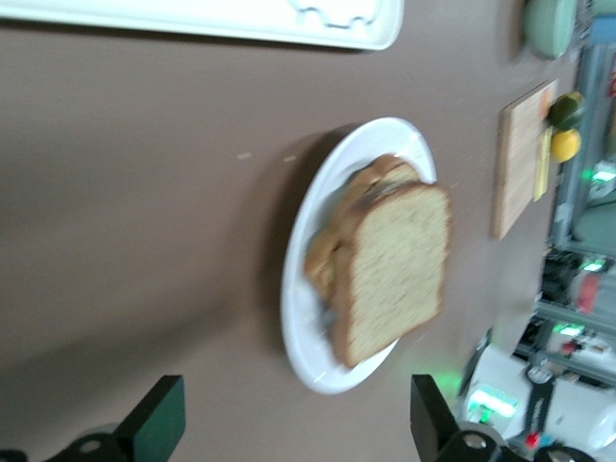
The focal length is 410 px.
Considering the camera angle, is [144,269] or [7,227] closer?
[7,227]

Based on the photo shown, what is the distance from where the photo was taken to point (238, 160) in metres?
0.246

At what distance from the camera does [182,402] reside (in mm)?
155

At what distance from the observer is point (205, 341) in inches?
9.93

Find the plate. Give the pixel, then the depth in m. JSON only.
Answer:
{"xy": [298, 320], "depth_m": 0.287}

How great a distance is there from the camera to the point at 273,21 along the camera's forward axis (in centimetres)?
24.1

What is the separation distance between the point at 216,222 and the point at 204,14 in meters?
0.109

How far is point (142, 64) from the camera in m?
0.191

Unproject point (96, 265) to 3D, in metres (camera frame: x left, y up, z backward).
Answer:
(0.097, -0.016, -0.192)

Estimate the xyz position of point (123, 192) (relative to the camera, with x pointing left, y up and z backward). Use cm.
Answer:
(8.6, 1.8, -19.5)

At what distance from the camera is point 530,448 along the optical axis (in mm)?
759

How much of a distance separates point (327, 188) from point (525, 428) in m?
0.730

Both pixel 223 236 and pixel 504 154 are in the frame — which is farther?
pixel 504 154

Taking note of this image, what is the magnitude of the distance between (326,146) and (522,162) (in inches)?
24.04

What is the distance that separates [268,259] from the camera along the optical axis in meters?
0.283

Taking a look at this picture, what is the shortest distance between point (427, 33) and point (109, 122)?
1.098ft

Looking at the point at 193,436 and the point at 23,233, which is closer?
the point at 23,233

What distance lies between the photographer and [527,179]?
0.823 meters
